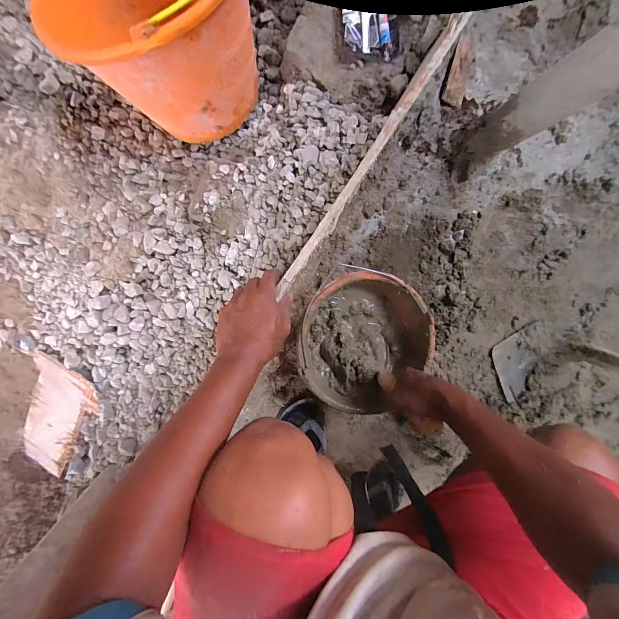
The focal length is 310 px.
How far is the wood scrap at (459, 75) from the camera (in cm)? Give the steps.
Edge pixels: (468, 36), (449, 106)
Real size ≈ 15.4 cm
Size in the image = √((468 - 449)² + (106 - 36)²) = 73 px
Distance from the camera = focal length · real size / size in the image = 310 · 15.4 / 73 = 65.4 cm
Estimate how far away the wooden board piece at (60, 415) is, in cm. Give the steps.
Edge pixels: (57, 360), (57, 478)
Real size ≈ 25.4 cm
Size in the image = 478 - 360 = 118 px
Distance from the camera = focal length · real size / size in the image = 310 · 25.4 / 118 = 66.7 cm
